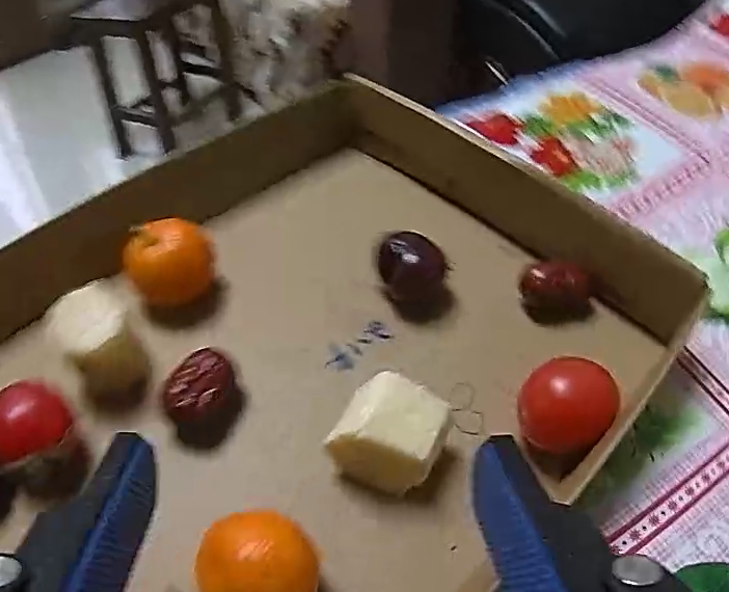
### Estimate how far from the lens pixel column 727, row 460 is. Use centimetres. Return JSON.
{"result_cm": 20.1}

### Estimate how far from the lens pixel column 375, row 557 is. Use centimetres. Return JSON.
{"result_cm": 18.0}

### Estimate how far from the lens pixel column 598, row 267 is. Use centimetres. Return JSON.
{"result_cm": 24.7}

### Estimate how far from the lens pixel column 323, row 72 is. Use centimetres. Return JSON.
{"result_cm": 150.9}

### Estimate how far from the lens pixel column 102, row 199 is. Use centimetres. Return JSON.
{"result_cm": 24.9}

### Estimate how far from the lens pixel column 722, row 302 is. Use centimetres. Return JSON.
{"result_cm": 25.3}

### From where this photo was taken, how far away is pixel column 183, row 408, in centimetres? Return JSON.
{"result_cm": 20.0}

